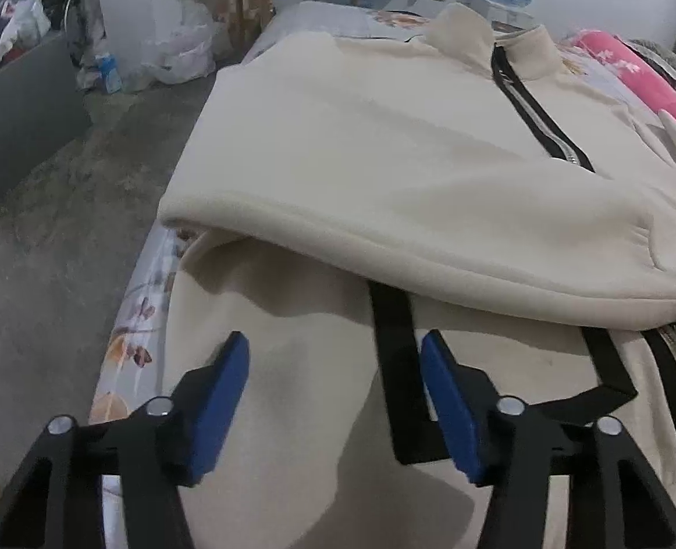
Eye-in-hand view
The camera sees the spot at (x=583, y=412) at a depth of 0.120 meters.
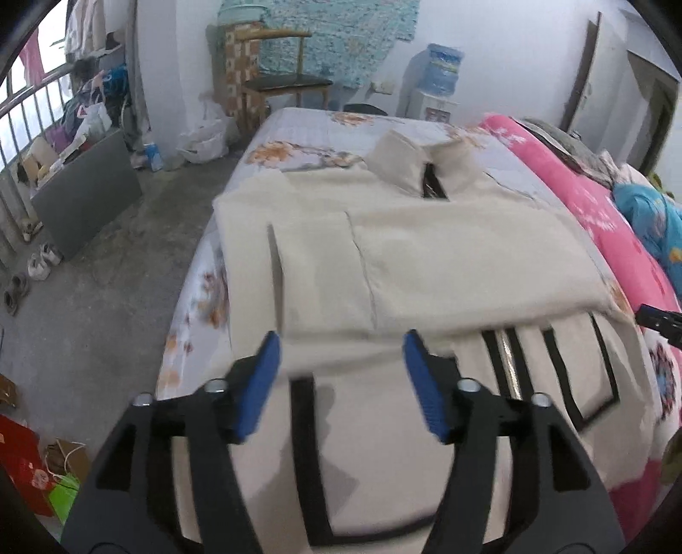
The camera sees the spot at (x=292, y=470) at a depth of 0.121 meters.
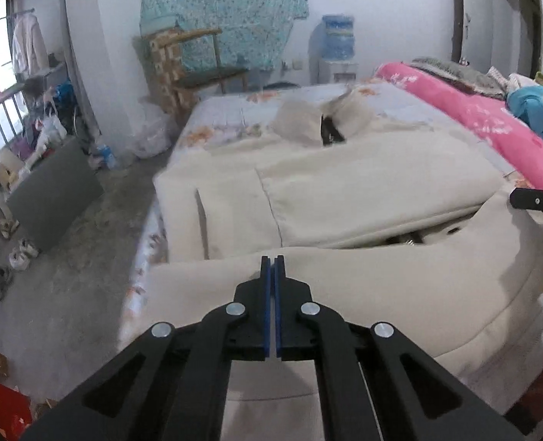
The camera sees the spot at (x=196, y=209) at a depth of 0.237 meters.
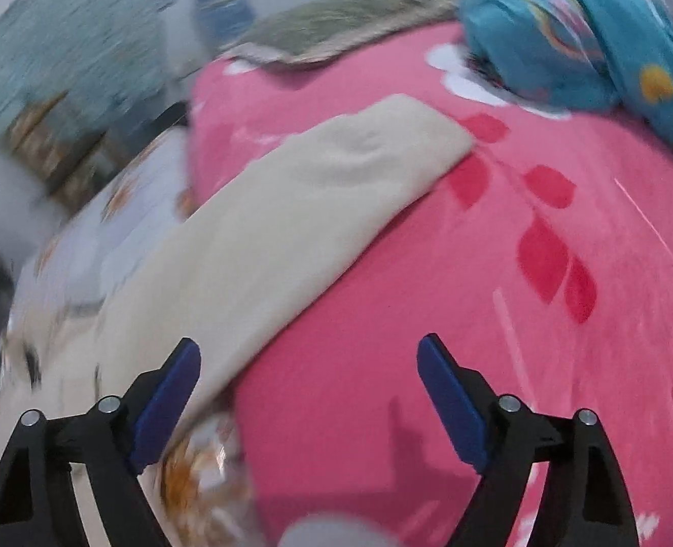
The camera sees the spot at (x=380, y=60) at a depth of 0.369 meters.
